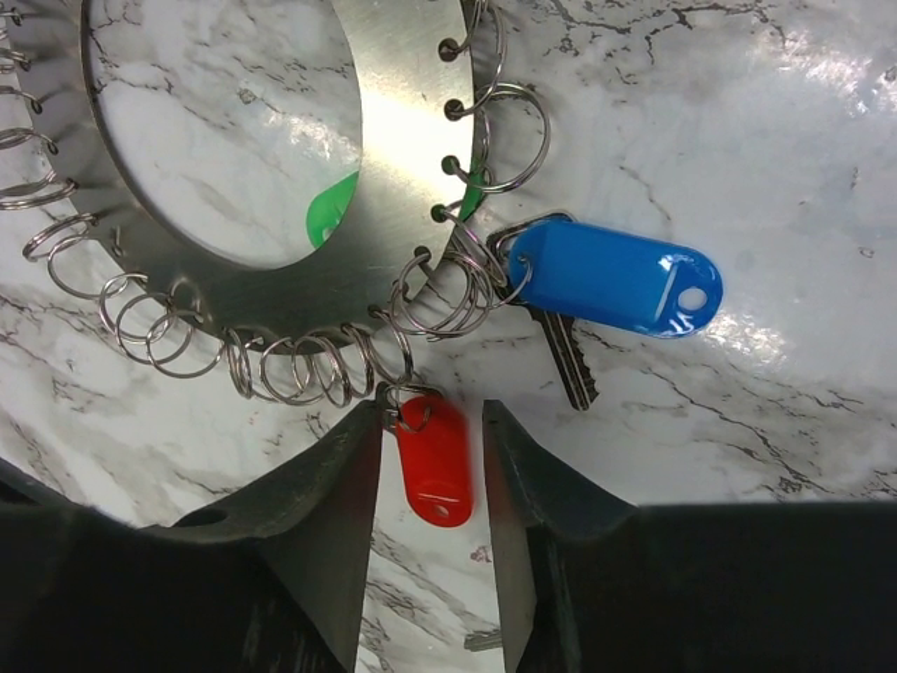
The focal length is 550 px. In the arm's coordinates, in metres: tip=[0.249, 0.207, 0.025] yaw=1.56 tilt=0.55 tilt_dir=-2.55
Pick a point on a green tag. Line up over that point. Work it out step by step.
Green tag: at (325, 213)
Spot straight below the gripper: (445, 390)
Error right in the picture ≈ -0.030 m
Error up in the picture ≈ 0.051 m
Picture right, in the arm's axes = (cos(yaw), sin(yaw)) = (cos(1.56), sin(1.56)) = (0.011, 1.000)
Picture up, in the arm's axes = (-sin(yaw), cos(yaw)) = (-1.000, 0.011)
Move = error right × picture right + error up × picture up = -0.030 × (0.011, 1.000) + 0.051 × (-1.000, 0.011) = (-0.051, -0.029) m
Target = tip + move = (0.249, 0.207) + (-0.051, -0.029) = (0.198, 0.178) m
Length of the move = √((-0.051)² + (-0.029)²) = 0.059 m
Lined up to begin with (within 0.02 m)? 0.059 ≥ 0.02, so no
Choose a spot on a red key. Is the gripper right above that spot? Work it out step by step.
Red key: at (435, 447)
Spot straight below the gripper: (445, 390)
Error right in the picture ≈ -0.003 m
Error up in the picture ≈ -0.018 m
Picture right, in the arm's axes = (cos(yaw), sin(yaw)) = (cos(1.56), sin(1.56)) = (0.011, 1.000)
Picture up, in the arm's axes = (-sin(yaw), cos(yaw)) = (-1.000, 0.011)
Move = error right × picture right + error up × picture up = -0.003 × (0.011, 1.000) + (-0.018) × (-1.000, 0.011) = (0.018, -0.003) m
Target = tip + move = (0.249, 0.207) + (0.018, -0.003) = (0.267, 0.204) m
Length of the move = √(0.018² + (-0.003)²) = 0.018 m
Lined up (within 0.02 m)? 0.018 < 0.02, so yes
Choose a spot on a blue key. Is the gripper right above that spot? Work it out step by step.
Blue key: at (655, 288)
Spot straight below the gripper: (445, 390)
Error right in the picture ≈ 0.053 m
Error up in the picture ≈ 0.039 m
Picture right, in the arm's axes = (cos(yaw), sin(yaw)) = (cos(1.56), sin(1.56)) = (0.011, 1.000)
Picture up, in the arm's axes = (-sin(yaw), cos(yaw)) = (-1.000, 0.011)
Move = error right × picture right + error up × picture up = 0.053 × (0.011, 1.000) + 0.039 × (-1.000, 0.011) = (-0.038, 0.053) m
Target = tip + move = (0.249, 0.207) + (-0.038, 0.053) = (0.211, 0.260) m
Length of the move = √((-0.038)² + 0.053²) = 0.065 m
Lined up (within 0.02 m)? 0.065 ≥ 0.02, so no
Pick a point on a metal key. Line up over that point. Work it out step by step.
Metal key: at (578, 379)
Spot straight below the gripper: (445, 390)
Error right in the picture ≈ 0.037 m
Error up in the picture ≈ 0.010 m
Picture right, in the arm's axes = (cos(yaw), sin(yaw)) = (cos(1.56), sin(1.56)) = (0.011, 1.000)
Picture up, in the arm's axes = (-sin(yaw), cos(yaw)) = (-1.000, 0.011)
Move = error right × picture right + error up × picture up = 0.037 × (0.011, 1.000) + 0.010 × (-1.000, 0.011) = (-0.010, 0.037) m
Target = tip + move = (0.249, 0.207) + (-0.010, 0.037) = (0.239, 0.244) m
Length of the move = √((-0.010)² + 0.037²) = 0.038 m
Lined up to begin with (within 0.02 m)? 0.038 ≥ 0.02, so no
